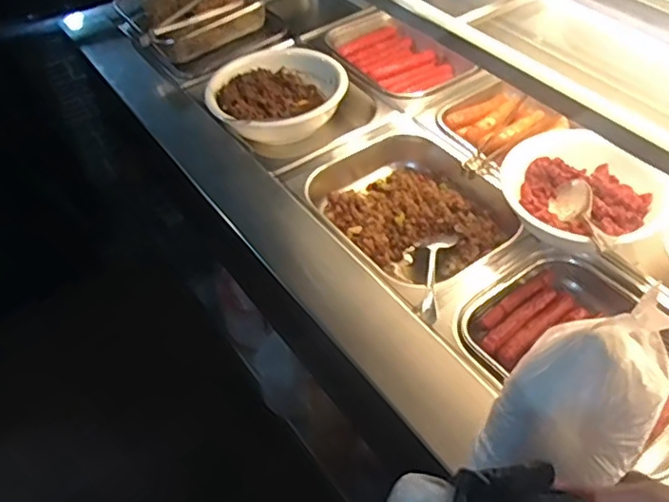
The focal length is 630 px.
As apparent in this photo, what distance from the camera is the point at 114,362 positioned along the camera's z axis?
1676 millimetres

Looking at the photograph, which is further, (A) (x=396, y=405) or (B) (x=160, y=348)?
(B) (x=160, y=348)

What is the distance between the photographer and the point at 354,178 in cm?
109.7

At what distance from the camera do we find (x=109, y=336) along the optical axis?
5.558ft

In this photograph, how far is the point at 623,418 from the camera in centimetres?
42.7

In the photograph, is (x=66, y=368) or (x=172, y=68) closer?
(x=172, y=68)

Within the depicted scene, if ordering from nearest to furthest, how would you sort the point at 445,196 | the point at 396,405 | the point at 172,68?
1. the point at 396,405
2. the point at 445,196
3. the point at 172,68

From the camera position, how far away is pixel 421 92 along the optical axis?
1.124 meters

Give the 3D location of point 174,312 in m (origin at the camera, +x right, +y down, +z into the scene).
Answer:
(-0.438, 0.168, 1.751)

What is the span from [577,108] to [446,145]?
415mm

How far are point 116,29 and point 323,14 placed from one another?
1.715 ft

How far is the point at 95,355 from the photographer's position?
1662 millimetres

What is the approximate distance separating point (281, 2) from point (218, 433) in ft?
3.737

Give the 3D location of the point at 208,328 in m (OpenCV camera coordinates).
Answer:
(-0.348, 0.215, 1.763)

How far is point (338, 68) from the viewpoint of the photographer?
3.874 feet

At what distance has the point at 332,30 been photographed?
1.346 m

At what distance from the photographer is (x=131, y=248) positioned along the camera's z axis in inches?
69.82

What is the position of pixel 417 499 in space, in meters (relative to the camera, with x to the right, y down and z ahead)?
(0.039, 0.116, 0.291)

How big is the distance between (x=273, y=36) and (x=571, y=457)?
3.621 feet

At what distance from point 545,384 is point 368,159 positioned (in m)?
0.732

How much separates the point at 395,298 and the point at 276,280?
0.529 ft

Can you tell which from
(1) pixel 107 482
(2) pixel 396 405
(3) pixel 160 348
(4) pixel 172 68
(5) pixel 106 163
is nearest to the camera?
(2) pixel 396 405

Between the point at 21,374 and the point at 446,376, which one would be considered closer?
the point at 446,376
